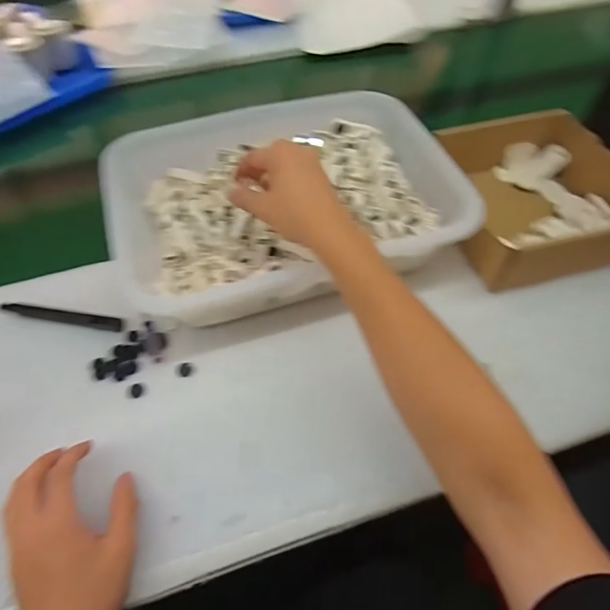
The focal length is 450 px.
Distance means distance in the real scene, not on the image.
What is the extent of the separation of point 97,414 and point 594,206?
0.586 m

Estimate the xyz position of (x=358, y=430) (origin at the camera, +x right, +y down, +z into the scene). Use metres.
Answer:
(0.048, 0.115, 0.403)

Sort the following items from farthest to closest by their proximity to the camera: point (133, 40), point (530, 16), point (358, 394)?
point (530, 16) → point (133, 40) → point (358, 394)

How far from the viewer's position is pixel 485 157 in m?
0.598

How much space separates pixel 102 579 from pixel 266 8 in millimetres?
884

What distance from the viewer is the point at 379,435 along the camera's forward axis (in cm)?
39.6

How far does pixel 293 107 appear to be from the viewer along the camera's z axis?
0.560 metres

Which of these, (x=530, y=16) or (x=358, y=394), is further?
(x=530, y=16)

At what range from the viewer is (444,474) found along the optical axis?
0.298 m

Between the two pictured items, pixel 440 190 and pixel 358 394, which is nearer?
pixel 358 394

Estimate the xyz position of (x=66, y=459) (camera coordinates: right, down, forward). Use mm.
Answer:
(-183, 120, 343)

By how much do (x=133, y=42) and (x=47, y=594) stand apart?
780mm

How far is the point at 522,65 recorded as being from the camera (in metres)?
1.044

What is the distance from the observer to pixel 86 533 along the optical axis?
313 millimetres

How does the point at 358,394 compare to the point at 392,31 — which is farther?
the point at 392,31

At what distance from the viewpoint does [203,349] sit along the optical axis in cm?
44.9

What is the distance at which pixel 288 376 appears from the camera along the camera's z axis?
1.437 feet

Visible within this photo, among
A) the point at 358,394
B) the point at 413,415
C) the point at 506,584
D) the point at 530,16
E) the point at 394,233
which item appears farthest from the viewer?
the point at 530,16

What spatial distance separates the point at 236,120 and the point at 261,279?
239mm

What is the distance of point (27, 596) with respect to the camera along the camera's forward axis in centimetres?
29.7

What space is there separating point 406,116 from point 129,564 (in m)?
0.523

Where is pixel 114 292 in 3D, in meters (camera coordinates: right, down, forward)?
(-0.197, -0.012, 0.464)

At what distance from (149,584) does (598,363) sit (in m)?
0.446
